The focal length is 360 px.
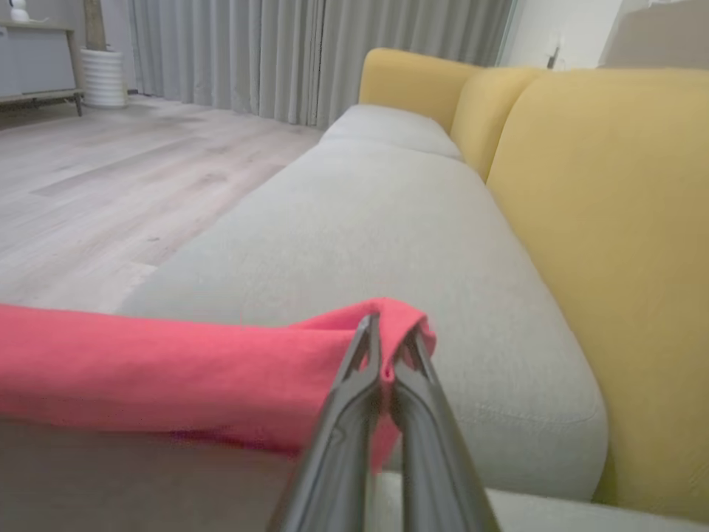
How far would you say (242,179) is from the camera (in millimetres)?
1830

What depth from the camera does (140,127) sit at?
2424 millimetres

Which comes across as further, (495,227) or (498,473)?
(495,227)

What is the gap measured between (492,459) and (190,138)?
2.519 m

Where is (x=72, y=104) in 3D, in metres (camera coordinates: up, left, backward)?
(1.120, 1.955, -2.690)

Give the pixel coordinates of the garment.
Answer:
[94, 357]

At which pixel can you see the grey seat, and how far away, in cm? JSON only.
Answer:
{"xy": [382, 207], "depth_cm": 65.2}

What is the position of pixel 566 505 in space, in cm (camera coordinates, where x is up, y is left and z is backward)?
(-17.3, -15.3, -23.5)

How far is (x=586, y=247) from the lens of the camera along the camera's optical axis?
0.539 meters

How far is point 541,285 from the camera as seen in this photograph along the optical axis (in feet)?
1.715

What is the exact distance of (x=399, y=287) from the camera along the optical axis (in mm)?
429

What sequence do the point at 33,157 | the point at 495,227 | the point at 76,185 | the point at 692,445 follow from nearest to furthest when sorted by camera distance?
the point at 692,445, the point at 495,227, the point at 76,185, the point at 33,157

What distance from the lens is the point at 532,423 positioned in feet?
1.054

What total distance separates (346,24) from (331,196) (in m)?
2.929

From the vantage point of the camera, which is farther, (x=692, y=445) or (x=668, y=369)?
(x=668, y=369)

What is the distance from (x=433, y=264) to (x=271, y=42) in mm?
3278

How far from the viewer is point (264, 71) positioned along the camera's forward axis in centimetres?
321.6

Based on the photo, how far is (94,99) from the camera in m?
2.682

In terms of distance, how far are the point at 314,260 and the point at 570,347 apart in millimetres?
324
